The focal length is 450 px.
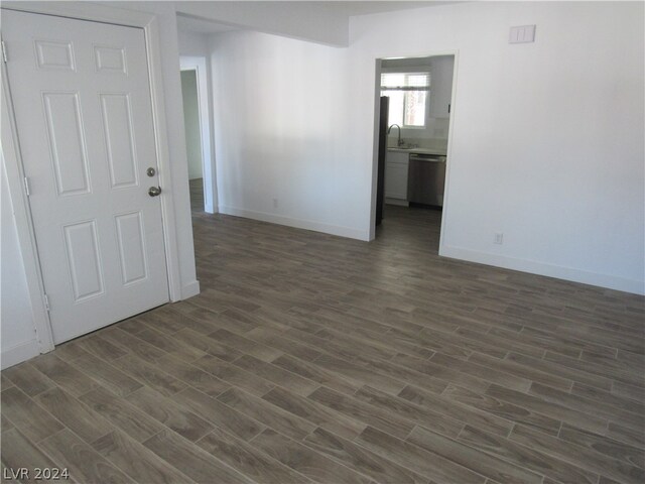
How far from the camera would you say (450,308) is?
377 cm

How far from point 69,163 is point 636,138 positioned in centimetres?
446

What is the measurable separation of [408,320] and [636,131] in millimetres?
2542

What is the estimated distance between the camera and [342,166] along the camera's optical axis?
18.6 ft

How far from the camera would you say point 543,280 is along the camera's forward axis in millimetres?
4375

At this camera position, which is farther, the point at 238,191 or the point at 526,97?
the point at 238,191

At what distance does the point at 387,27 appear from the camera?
4906 mm

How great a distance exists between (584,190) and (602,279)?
86cm

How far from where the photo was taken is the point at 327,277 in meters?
4.44

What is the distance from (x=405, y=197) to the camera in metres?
7.54

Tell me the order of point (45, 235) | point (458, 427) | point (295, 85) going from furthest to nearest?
1. point (295, 85)
2. point (45, 235)
3. point (458, 427)

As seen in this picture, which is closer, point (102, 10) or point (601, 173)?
point (102, 10)

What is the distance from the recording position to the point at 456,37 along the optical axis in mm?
4512

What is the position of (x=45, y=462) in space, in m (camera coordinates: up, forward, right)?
(-1.03, 2.10, -1.30)

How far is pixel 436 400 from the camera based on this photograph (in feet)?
8.43

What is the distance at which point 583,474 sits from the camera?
2.07 m

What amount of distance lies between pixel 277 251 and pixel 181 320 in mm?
1876

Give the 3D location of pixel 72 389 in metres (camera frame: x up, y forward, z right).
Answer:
(-0.87, 2.64, -1.47)

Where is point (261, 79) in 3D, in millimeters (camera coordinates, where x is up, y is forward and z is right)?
(2210, 6094, -828)

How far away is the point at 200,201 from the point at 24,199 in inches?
205

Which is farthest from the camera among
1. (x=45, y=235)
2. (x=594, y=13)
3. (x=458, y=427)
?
(x=594, y=13)

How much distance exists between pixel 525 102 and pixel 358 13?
204 cm
